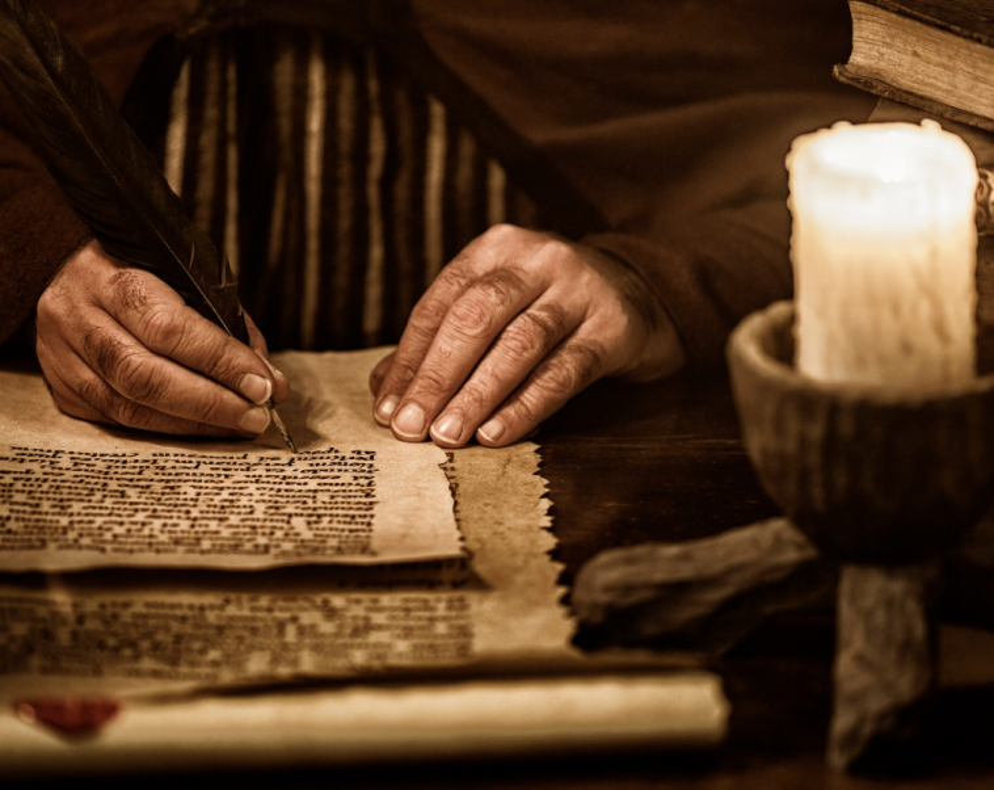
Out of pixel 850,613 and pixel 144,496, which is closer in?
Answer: Pixel 850,613.
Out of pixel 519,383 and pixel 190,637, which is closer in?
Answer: Pixel 190,637.
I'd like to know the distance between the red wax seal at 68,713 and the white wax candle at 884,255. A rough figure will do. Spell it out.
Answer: Thirteen inches.
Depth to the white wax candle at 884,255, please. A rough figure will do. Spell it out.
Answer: Twenty-two inches.
